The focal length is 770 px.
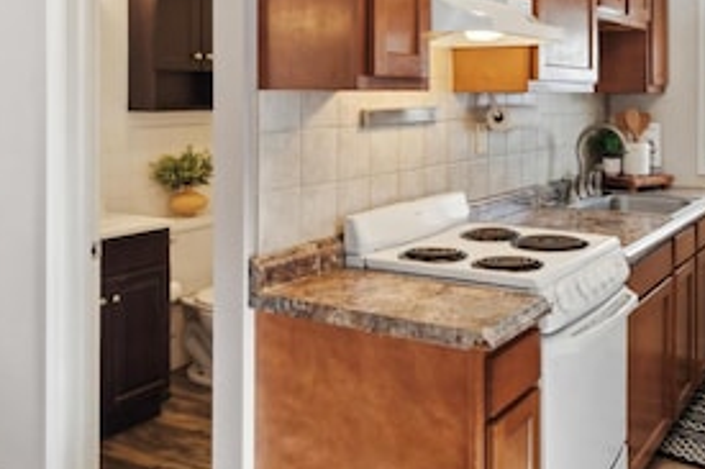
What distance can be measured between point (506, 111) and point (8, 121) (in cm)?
188

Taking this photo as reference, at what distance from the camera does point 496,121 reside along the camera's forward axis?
10.4ft

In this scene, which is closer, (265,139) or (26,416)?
(265,139)

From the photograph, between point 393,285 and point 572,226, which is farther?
point 572,226

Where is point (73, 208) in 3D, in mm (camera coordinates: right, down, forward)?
(-906, -103, 2724)

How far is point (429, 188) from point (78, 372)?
132 centimetres

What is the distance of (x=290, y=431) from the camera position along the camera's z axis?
201cm

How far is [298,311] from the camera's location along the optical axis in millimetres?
1940

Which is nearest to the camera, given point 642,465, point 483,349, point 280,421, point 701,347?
point 483,349

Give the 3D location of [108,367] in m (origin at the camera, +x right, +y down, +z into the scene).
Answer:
(-0.97, 0.52, 3.45)

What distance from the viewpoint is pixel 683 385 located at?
10.8 feet

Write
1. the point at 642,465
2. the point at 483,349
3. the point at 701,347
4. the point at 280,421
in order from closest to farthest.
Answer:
the point at 483,349 < the point at 280,421 < the point at 642,465 < the point at 701,347

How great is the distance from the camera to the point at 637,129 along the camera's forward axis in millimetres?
4061

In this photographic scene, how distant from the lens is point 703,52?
12.7 ft

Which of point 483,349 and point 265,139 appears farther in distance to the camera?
point 265,139

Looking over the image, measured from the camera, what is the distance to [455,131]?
2948mm

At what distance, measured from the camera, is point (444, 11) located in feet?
6.65

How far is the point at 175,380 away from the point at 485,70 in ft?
7.58

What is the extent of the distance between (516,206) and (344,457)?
171 cm

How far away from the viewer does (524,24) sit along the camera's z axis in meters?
2.23

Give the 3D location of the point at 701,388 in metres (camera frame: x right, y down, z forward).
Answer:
(1.69, 0.74, 3.68)

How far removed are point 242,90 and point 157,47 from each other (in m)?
2.17

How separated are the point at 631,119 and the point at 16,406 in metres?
3.13
